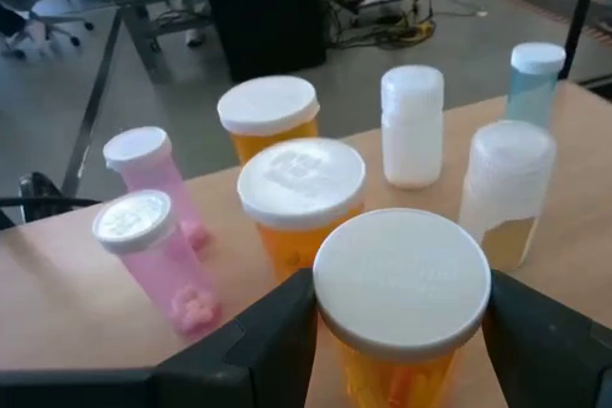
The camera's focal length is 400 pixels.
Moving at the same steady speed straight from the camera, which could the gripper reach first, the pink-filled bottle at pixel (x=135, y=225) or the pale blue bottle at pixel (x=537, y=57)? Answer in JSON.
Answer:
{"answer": "the pink-filled bottle"}
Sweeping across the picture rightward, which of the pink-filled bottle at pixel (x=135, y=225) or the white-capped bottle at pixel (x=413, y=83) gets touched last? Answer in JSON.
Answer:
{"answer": "the white-capped bottle"}
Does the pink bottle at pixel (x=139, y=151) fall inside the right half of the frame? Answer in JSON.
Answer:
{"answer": "no"}
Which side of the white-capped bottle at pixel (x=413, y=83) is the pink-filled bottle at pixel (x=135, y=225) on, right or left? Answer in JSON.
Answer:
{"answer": "left"}
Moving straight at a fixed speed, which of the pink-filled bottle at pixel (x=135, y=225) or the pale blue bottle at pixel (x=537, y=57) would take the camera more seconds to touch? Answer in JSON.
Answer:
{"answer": "the pale blue bottle"}
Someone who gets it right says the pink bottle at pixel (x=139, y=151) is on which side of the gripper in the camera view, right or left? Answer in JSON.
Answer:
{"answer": "left"}
